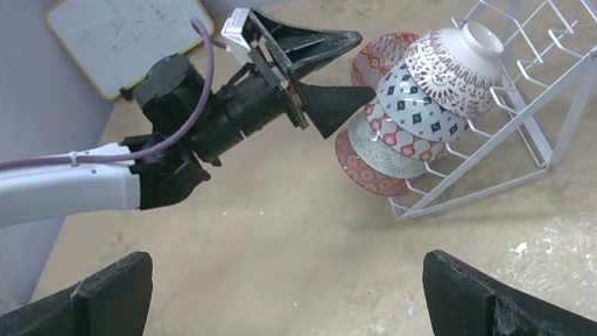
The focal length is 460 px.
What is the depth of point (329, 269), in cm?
63.8
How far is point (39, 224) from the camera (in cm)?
94.2
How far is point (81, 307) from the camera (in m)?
0.10
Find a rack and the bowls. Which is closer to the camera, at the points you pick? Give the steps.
Rack: at (562, 32), depth ≈ 61.7 cm
Bowls: at (410, 102), depth ≈ 48.3 cm
Comparison: 48.3 < 61.7
Answer: bowls
